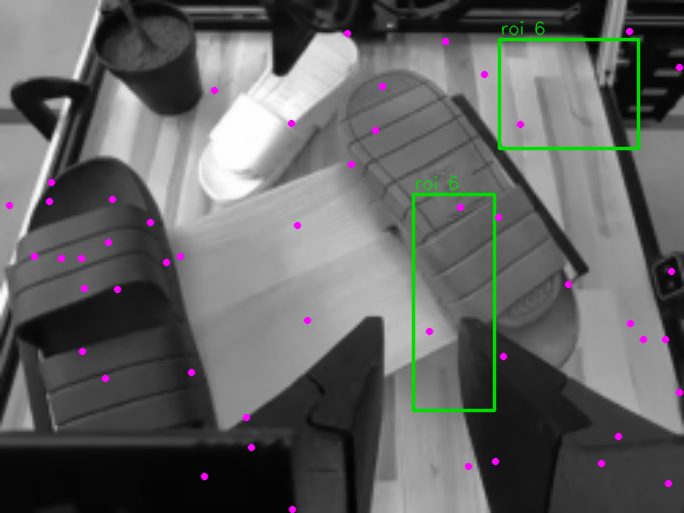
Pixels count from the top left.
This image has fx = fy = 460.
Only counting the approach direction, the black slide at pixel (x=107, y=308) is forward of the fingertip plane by 0.176m.
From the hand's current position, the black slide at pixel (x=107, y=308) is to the left.
